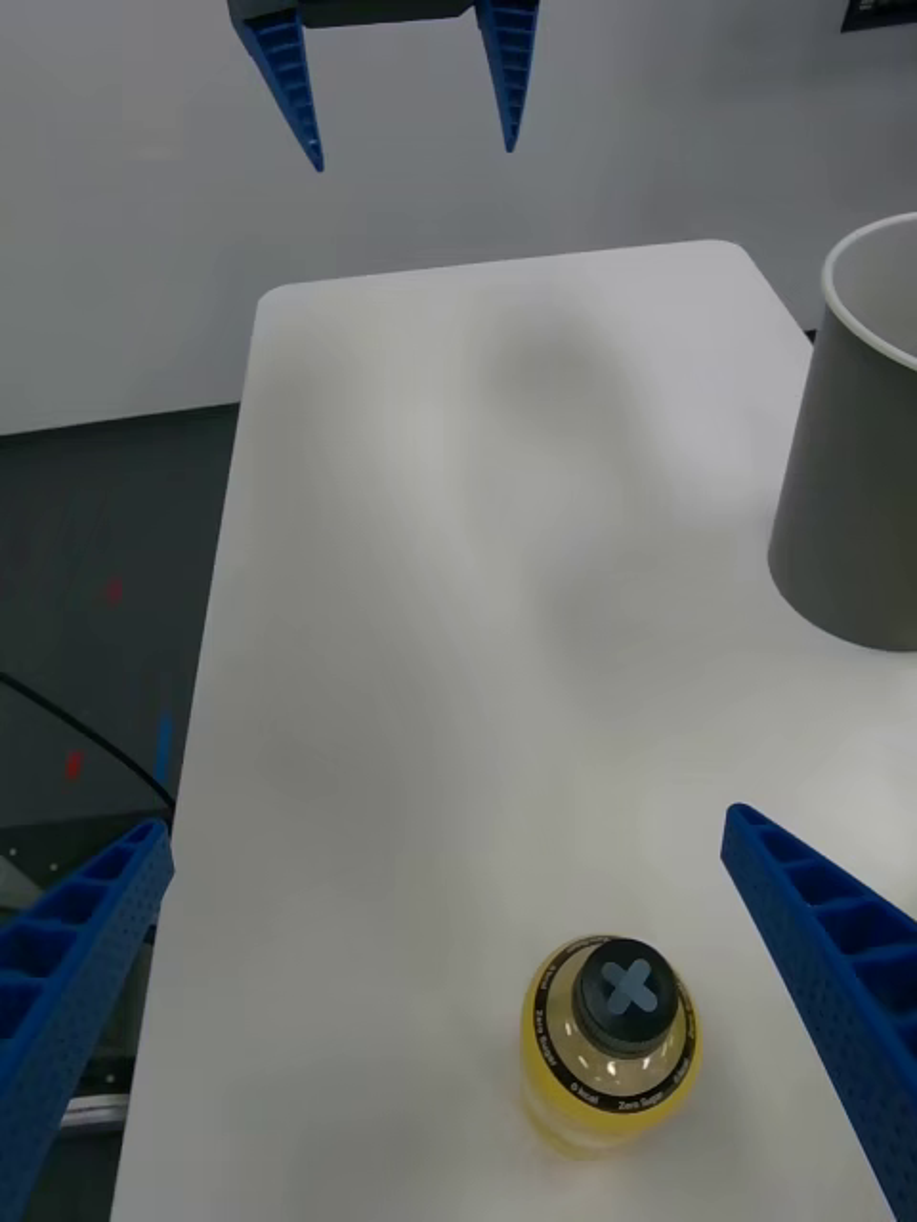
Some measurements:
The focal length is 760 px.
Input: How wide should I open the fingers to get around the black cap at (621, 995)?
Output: 0.03 metres
